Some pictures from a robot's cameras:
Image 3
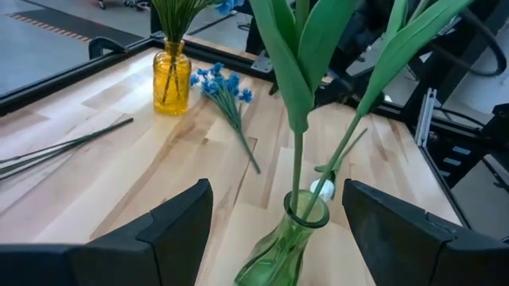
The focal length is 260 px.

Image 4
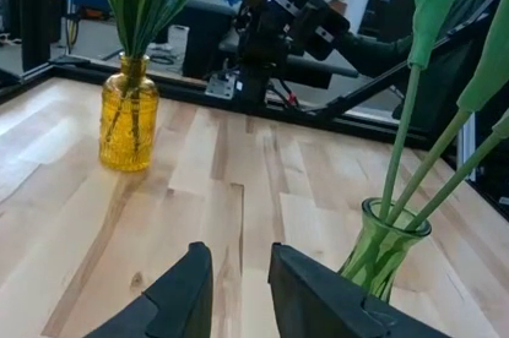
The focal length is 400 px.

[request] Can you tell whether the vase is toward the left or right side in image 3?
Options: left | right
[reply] left
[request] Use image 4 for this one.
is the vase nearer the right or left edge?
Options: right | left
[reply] left
